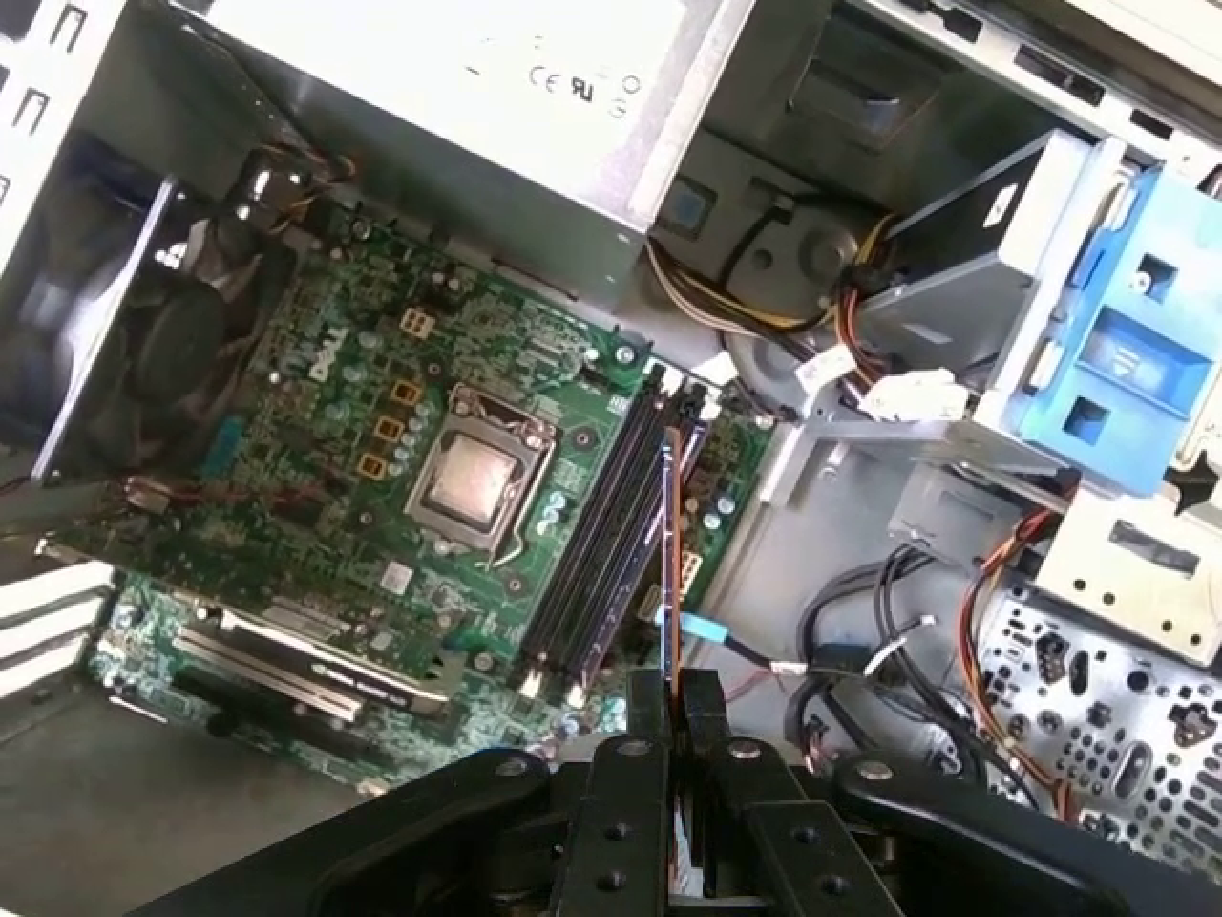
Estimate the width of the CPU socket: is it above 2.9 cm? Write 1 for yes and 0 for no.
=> 1
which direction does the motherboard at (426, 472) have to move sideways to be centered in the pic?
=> Right
